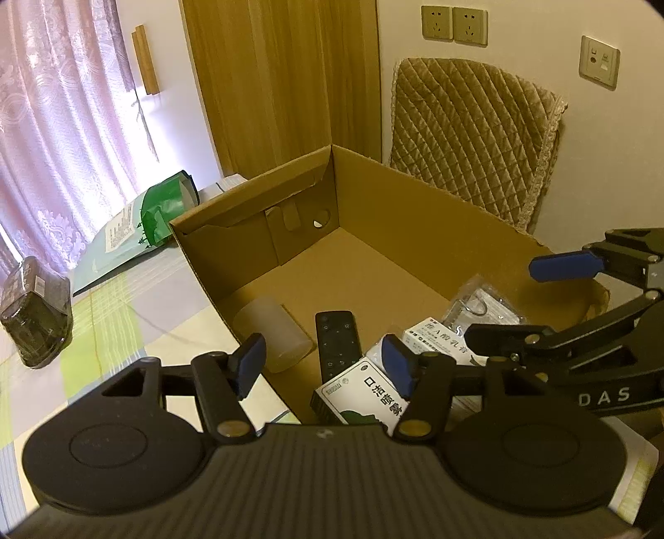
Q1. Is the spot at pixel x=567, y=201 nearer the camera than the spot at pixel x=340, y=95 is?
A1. yep

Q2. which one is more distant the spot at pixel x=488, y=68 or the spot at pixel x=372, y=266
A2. the spot at pixel x=488, y=68

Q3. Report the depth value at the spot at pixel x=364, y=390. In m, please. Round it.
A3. 0.22 m

